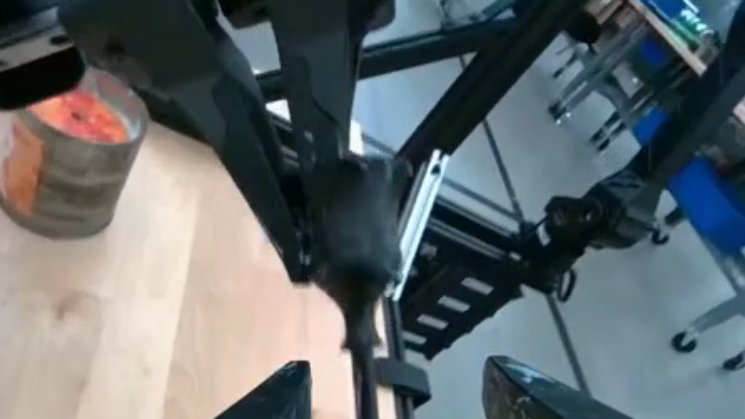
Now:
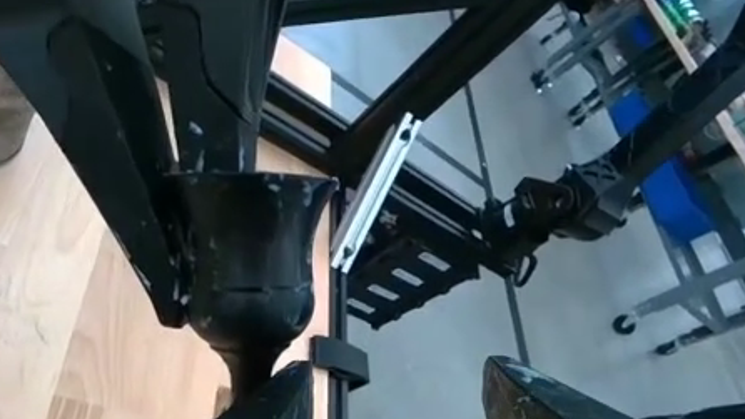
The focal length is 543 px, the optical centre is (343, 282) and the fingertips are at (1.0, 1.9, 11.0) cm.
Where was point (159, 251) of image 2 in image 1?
[288, 224]
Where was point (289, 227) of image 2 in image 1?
[379, 195]
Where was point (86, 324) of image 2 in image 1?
[179, 358]
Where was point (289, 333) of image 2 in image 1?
[386, 277]
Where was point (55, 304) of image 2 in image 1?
[154, 342]
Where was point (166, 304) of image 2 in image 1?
[294, 267]
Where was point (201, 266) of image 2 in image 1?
[317, 233]
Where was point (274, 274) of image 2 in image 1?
[371, 229]
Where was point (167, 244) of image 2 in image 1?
[293, 220]
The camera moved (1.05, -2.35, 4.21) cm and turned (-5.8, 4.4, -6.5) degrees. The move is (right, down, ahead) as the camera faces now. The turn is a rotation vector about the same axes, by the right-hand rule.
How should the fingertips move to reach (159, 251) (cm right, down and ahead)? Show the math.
In image 1: (288, 224)
Lens distortion: small
Without the rotation = (288, 224) rotated by (5.8, -4.4, 6.5) degrees = (255, 158)
Parallax in x = 255 - 159 = 96 px
Pixels from centre = 255 - 343 = -88 px
Depth = (focal length * move right - pixels from centre * move ahead) / parallax = (543 * 1.05 - (-88) * 4.21) / 96 = (570.15 - (-370.48)) / 96 = 940.63 / 96 = 9.8 cm
Right of the camera = (x - centre x) * depth / focal length = (159 - 343) * 9.8 / 543 = -3.3 cm
Down from the camera = (y - centre y) * depth / focal length = (251 - 282) * 9.8 / 543 = -0.6 cm
From the fingertips = (right, down, depth) - fingertips = (-3.3, -0.6, 9.8) - (1.0, 1.9, 11.0) = (-4.3, -2.5, -1.2) cm
Between the fingers? no
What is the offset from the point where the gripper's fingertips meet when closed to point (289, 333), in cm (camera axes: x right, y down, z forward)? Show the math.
In image 1: (386, 277)
Lens distortion: small
Without the rotation = (386, 277) rotated by (5.8, -4.4, 6.5) degrees = (348, 225)
Parallax in y = 225 - 333 = -108 px
Pixels from centre = 225 - 282 = -57 px
Depth = (focal length * move down - pixels from centre * move ahead) / parallax = (543 * (-2.35) - (-57) * 4.21) / (-108) = (-1276.05 - (-239.97)) / (-108) = -1036.08 / (-108) = 9.6 cm
Right of the camera = (x - centre x) * depth / focal length = (289 - 343) * 9.6 / 543 = -1.0 cm
Down from the camera = (y - centre y) * depth / focal length = (333 - 282) * 9.6 / 543 = 0.9 cm
From the fingertips = (right, down, depth) - fingertips = (-1.0, 0.9, 9.6) - (1.0, 1.9, 11.0) = (-2.0, -1.0, -1.4) cm
Between the fingers? maybe
